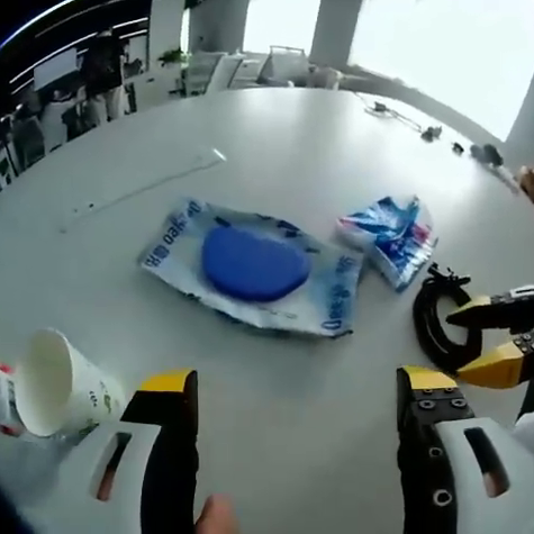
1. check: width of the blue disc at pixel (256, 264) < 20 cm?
yes
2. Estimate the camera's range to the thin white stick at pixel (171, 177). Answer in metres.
roughly 0.32 m
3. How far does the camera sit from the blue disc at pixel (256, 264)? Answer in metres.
roughly 0.22 m
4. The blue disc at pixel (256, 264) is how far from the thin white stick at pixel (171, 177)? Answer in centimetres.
roughly 23 cm
